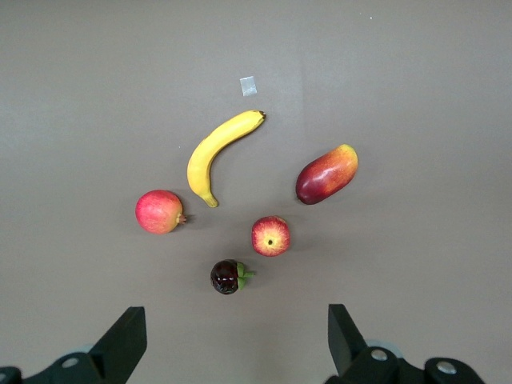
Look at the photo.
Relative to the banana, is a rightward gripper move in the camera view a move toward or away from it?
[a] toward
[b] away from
b
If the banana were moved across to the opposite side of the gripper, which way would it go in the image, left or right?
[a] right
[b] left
a
